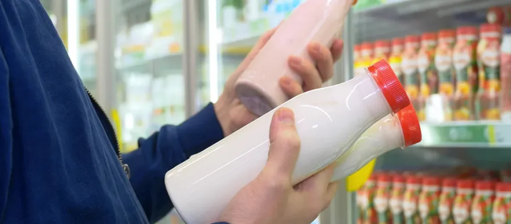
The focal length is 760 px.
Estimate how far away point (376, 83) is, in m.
0.546
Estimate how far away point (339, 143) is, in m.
0.547
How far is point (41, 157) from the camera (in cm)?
51.4
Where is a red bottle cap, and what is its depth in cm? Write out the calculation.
Pixel: (389, 85)
Endpoints: (376, 62), (402, 108)
Span in pixels = sqrt((402 - 376)^2 + (108 - 62)^2) = 53 px
True span ≈ 3.8 cm
Distance from the camera = focal length * true span / span in pixels = 760 * 3.8 / 53 = 54.5 cm
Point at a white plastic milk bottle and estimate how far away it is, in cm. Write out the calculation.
Pixel: (379, 140)
Endpoints: (331, 177), (416, 116)
Span in pixels = sqrt((416 - 331)^2 + (177 - 116)^2) = 105 px
True span ≈ 8.2 cm
Distance from the camera = focal length * true span / span in pixels = 760 * 8.2 / 105 = 59.4 cm
